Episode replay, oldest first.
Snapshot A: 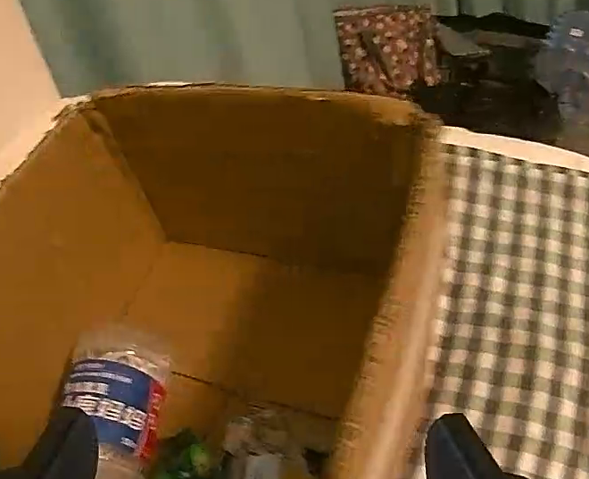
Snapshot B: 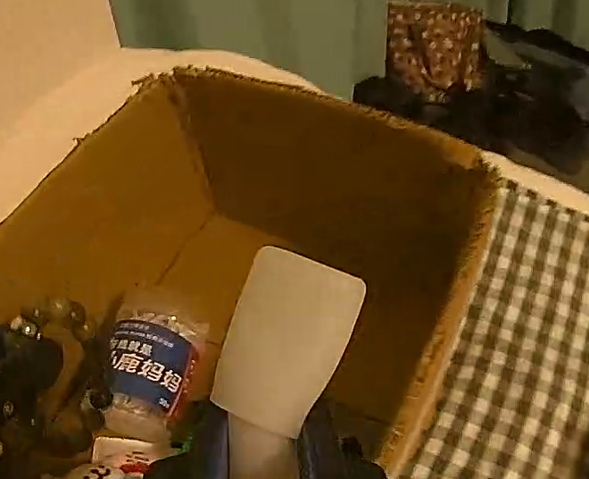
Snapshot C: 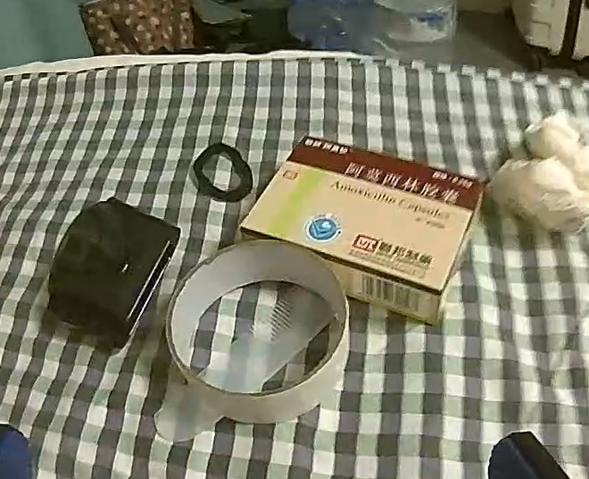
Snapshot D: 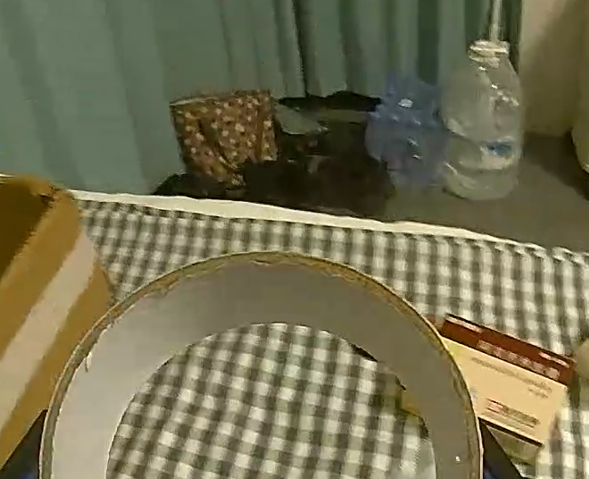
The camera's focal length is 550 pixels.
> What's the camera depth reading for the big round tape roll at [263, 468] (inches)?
The big round tape roll at [263, 468] sits 13.4 inches from the camera.
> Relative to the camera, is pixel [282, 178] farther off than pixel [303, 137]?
No
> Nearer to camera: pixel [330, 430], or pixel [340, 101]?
Of pixel [330, 430] and pixel [340, 101], the lower depth value goes to pixel [330, 430].
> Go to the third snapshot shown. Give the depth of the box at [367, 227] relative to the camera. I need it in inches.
The box at [367, 227] is at a depth of 10.0 inches.
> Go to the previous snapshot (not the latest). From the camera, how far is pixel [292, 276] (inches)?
The camera depth at pixel [292, 276] is 10.7 inches.
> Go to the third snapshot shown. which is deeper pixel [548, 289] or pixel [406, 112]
Out of pixel [548, 289] and pixel [406, 112], the one further from the camera is pixel [406, 112].
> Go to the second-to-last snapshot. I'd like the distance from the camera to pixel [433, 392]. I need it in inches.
Relative to the camera, pixel [433, 392] sits at a depth of 9.1 inches.
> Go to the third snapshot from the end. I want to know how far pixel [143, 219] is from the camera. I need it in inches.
Measured from the camera, pixel [143, 219] is 14.6 inches away.
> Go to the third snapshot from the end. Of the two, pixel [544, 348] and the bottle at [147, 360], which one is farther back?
In terms of distance to the camera, between pixel [544, 348] and the bottle at [147, 360] the larger belongs to pixel [544, 348].
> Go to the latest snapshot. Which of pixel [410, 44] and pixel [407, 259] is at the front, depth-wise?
In the comparison between pixel [410, 44] and pixel [407, 259], the closer to the camera is pixel [407, 259].
